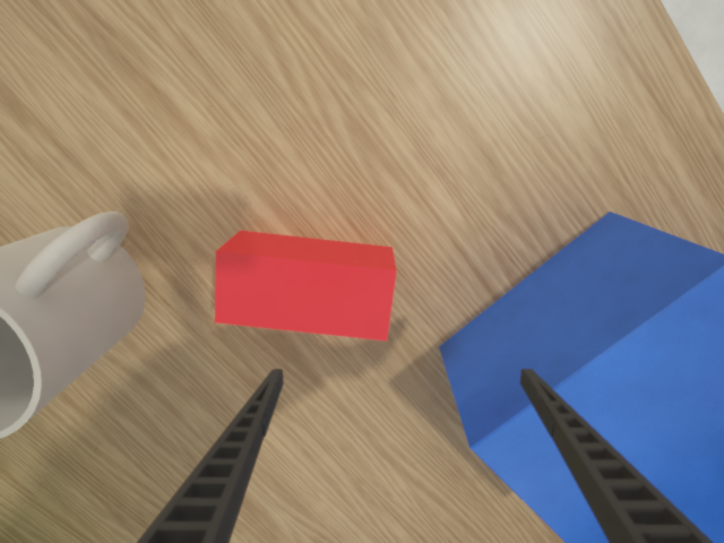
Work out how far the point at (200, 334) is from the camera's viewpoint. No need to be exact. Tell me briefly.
Close to 29 centimetres.
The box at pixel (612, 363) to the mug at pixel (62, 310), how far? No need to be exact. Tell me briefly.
Approximately 23 centimetres.
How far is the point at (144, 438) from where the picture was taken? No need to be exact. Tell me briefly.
31 centimetres from the camera.
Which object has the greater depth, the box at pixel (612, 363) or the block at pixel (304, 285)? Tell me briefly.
I think the block.
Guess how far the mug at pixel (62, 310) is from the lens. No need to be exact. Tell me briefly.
21 centimetres or so.
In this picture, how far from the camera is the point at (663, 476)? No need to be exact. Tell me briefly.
Roughly 20 centimetres from the viewpoint.
